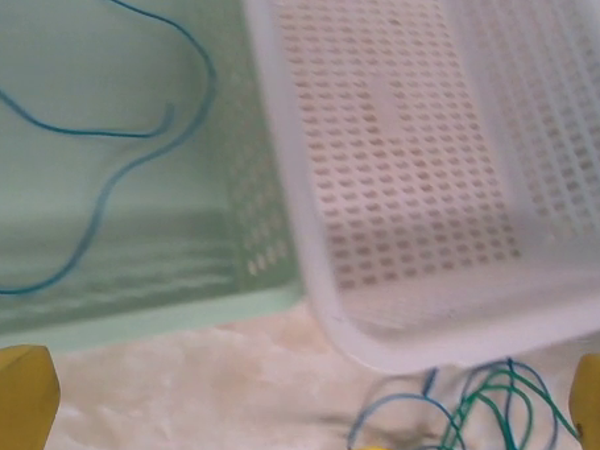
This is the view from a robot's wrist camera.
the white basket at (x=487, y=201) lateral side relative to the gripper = right
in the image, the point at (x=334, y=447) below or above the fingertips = below
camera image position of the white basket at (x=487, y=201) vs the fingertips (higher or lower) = higher
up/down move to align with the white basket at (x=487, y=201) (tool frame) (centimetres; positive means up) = -11
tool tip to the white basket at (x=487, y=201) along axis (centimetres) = 28
